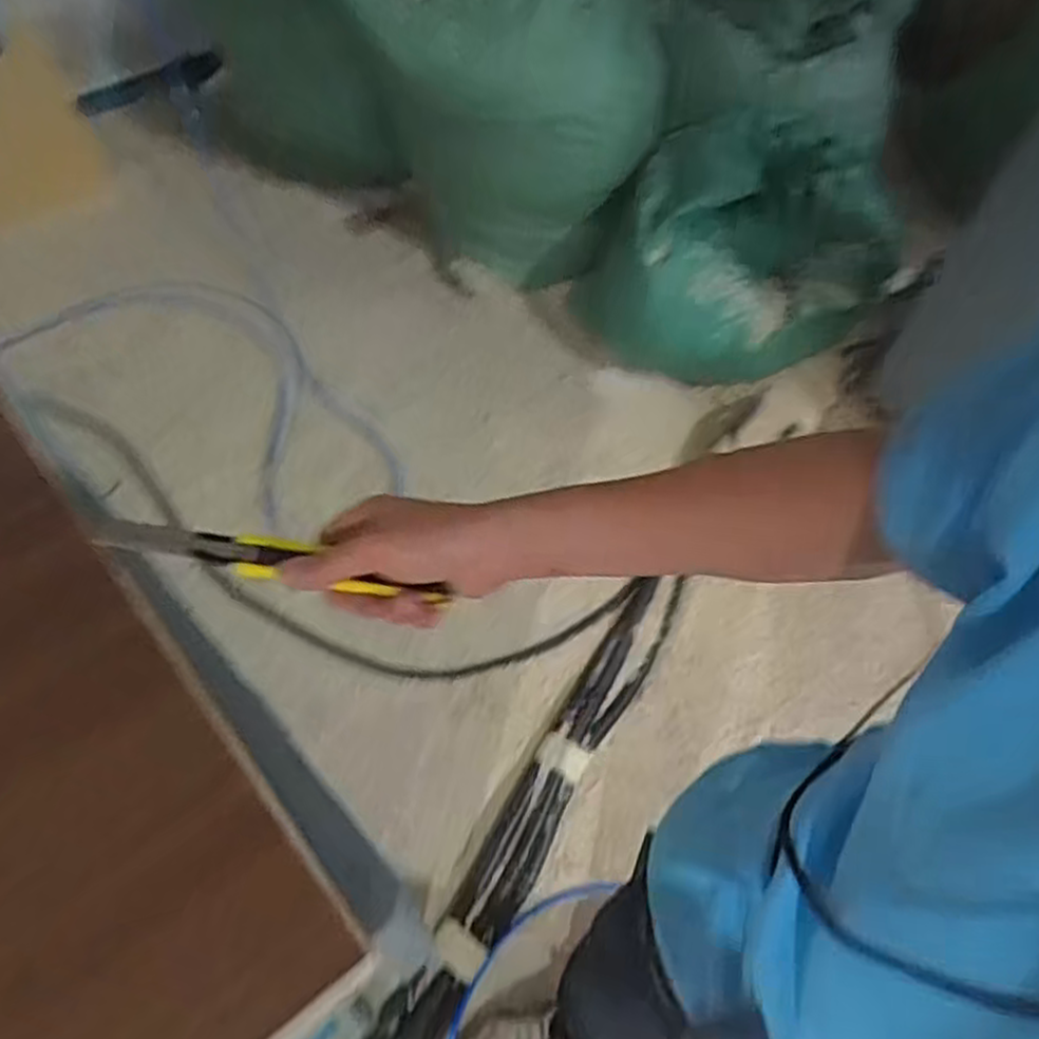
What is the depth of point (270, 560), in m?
0.524
